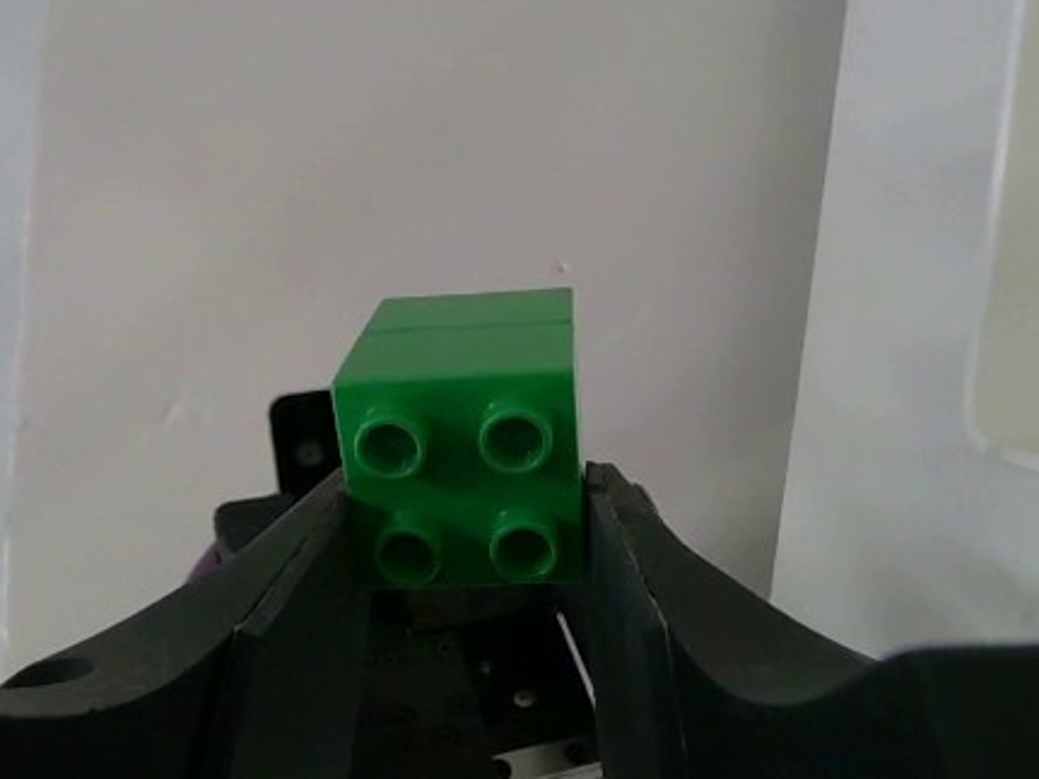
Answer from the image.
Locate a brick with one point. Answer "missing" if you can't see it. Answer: (459,437)
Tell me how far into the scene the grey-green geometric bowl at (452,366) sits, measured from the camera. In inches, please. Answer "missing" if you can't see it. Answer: missing
